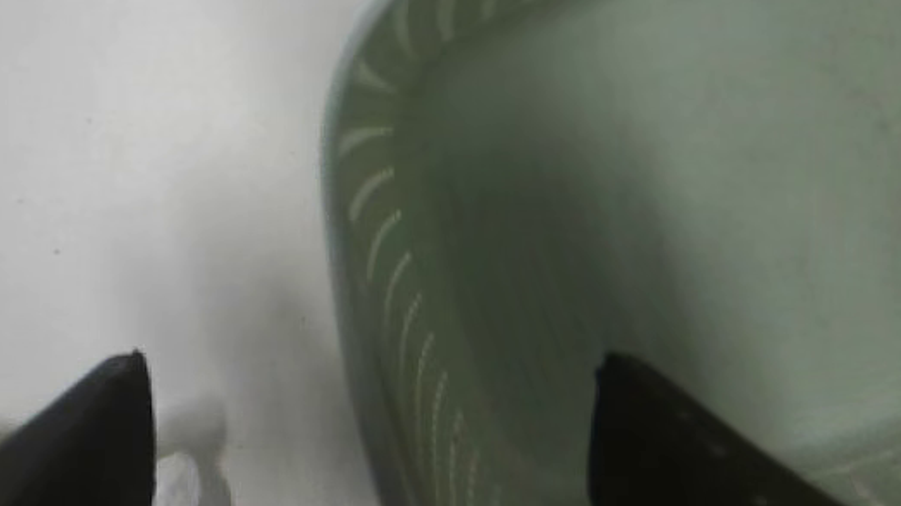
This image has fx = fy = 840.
Q: How far is the pale green basket at pixel (615, 133) displaced sideways from the gripper fingers, in metres?
A: Taken left-right from the claw, the pale green basket at pixel (615, 133) is located 0.054 m right.
Q: If the hand keeps moving straight where it points, how far until the fingertips are level with the pale green basket at pixel (615, 133), in metres?
A: Depth-wise, along the approach, the pale green basket at pixel (615, 133) lies in front of the fingers by 0.078 m.
